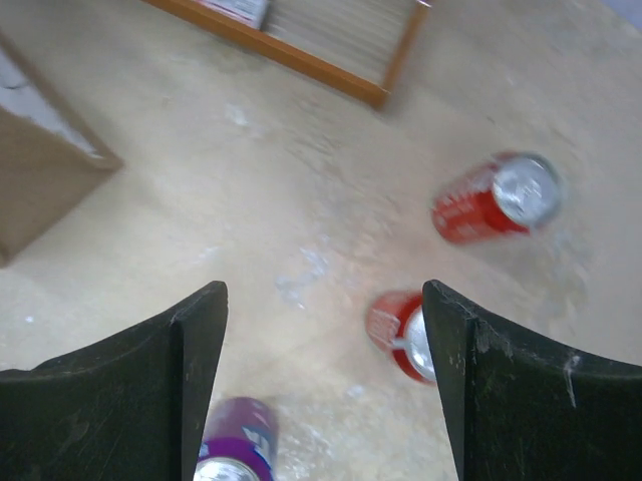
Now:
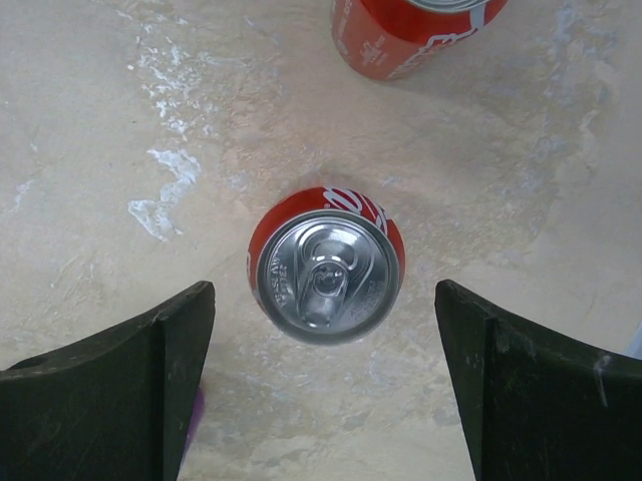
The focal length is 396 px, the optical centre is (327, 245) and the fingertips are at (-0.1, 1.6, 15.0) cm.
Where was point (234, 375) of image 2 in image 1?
[303, 427]
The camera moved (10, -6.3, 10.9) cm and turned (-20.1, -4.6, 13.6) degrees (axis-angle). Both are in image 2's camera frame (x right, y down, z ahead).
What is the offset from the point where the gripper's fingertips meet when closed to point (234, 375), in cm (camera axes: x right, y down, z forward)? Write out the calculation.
In image 1: (303, 427)
Lens distortion: small
With the camera's turn undone = (303, 427) rotated by (20.1, 4.6, -13.6) degrees = (360, 275)
Shift in x = 360 − 234 = 126 px
Pixels from centre = 360 − 327 = 33 px
Depth = (focal length × move right − pixels from centre × move ahead) / shift = (396 × 10 − 33 × 10.9) / 126 = (3960 − 359.7) / 126 = 3600.3 / 126 = 28.6 cm
Right of the camera = (x − centre x) × depth / focal length = (234 − 327) × 28.6 / 396 = -6.7 cm
Down from the camera = (y − centre y) × depth / focal length = (375 − 245) × 28.6 / 396 = 9.4 cm
Offset = (right, down, depth) − fingertips = (-6.7, 9.4, 28.6) − (-0.1, 1.6, 15.0) = (-6.6, 7.8, 13.6) cm
If I closed now, would that point be between the fingertips? no
